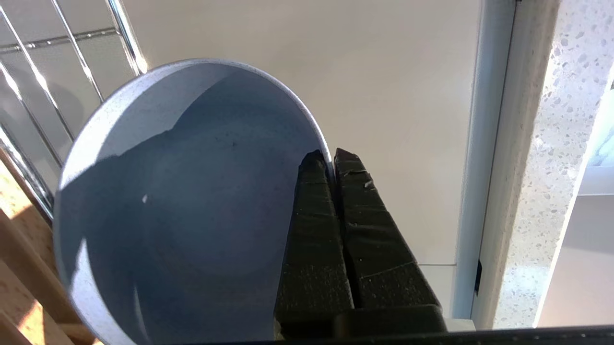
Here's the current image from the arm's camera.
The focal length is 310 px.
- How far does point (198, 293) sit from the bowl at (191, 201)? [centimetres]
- 5.0 cm
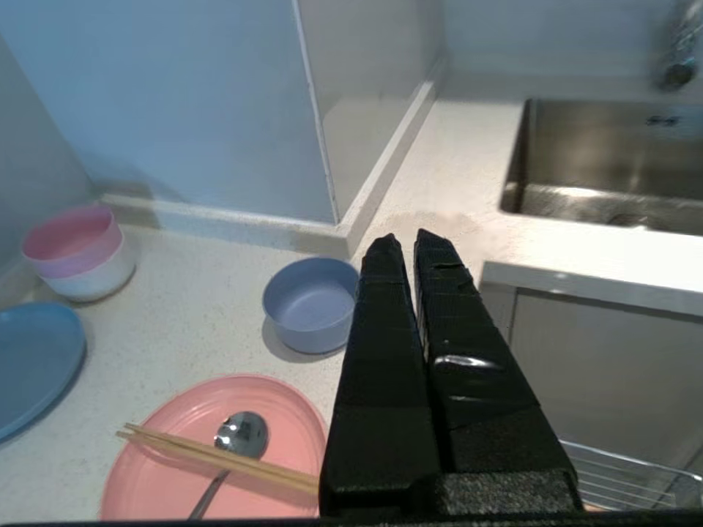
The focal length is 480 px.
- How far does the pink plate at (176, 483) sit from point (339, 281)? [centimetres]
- 27.3 cm
